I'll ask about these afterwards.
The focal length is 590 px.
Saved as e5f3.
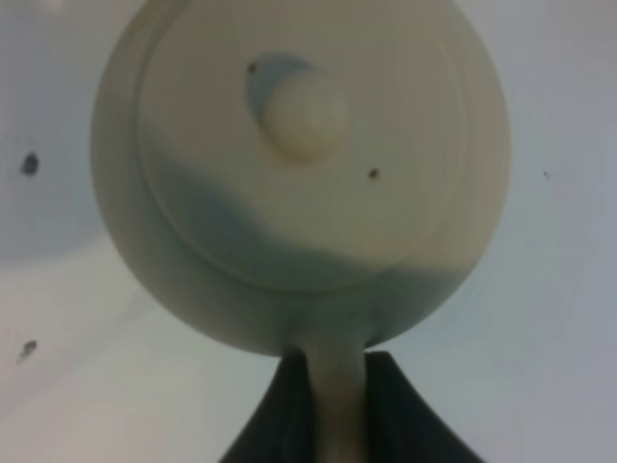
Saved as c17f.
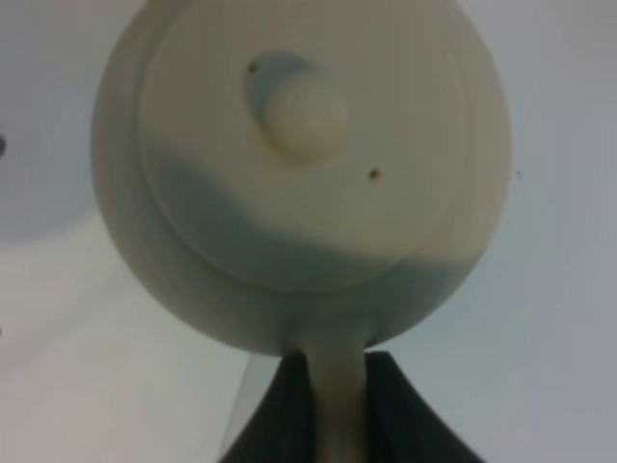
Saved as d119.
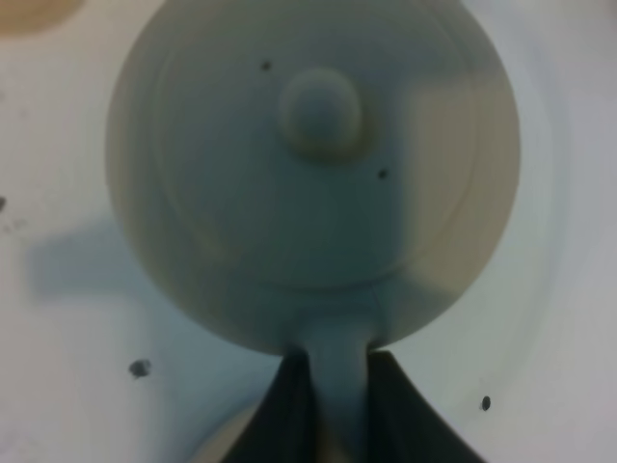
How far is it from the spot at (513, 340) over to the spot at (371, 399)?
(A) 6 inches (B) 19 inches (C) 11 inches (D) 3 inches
(C) 11 inches
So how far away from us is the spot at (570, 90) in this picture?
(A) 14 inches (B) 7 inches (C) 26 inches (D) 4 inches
(A) 14 inches
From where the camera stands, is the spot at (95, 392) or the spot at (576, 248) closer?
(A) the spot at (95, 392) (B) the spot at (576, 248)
(A) the spot at (95, 392)
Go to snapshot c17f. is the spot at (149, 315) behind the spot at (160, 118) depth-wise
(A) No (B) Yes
(B) Yes
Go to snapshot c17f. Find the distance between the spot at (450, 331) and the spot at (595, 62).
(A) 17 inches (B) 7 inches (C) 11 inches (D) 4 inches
(B) 7 inches
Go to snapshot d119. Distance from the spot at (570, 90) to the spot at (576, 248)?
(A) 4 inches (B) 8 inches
(A) 4 inches
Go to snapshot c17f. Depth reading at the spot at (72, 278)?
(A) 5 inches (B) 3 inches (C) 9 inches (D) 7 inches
(C) 9 inches
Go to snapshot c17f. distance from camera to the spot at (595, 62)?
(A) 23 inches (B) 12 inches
(B) 12 inches
